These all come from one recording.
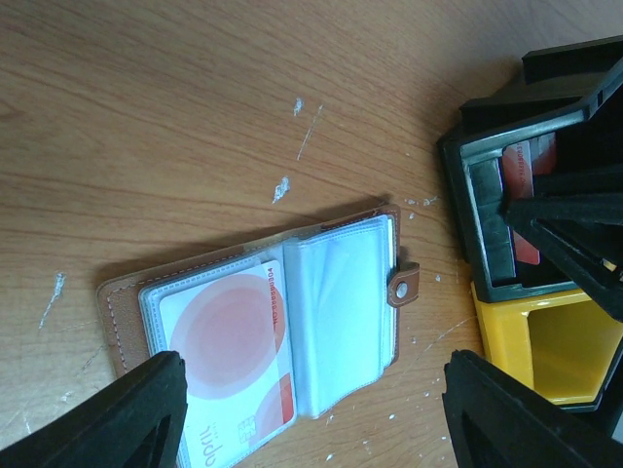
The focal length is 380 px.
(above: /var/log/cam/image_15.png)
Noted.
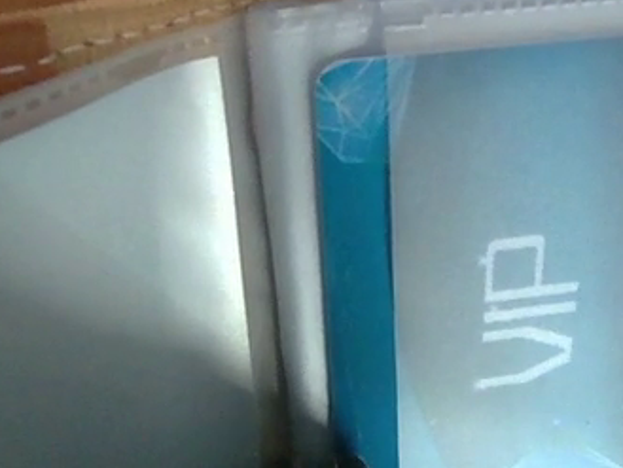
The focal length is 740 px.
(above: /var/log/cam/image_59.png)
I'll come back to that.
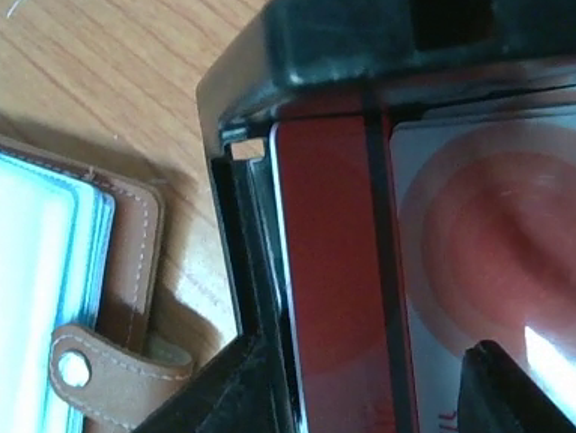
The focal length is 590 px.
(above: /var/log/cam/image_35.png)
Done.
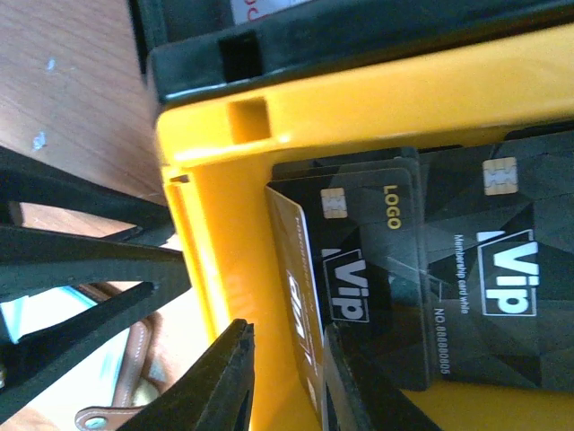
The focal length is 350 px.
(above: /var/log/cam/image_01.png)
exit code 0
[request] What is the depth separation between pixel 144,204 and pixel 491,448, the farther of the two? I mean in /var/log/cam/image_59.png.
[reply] about 2.1 centimeters
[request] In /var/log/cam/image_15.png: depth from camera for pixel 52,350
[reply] about 12.8 centimeters
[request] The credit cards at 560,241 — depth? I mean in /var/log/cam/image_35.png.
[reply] about 10.7 centimeters
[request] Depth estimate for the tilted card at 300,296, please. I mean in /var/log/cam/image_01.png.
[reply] about 11.7 centimeters
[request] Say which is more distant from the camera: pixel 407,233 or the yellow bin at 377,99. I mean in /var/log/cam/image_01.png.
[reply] pixel 407,233
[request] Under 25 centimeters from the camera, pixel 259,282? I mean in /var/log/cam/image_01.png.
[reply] yes
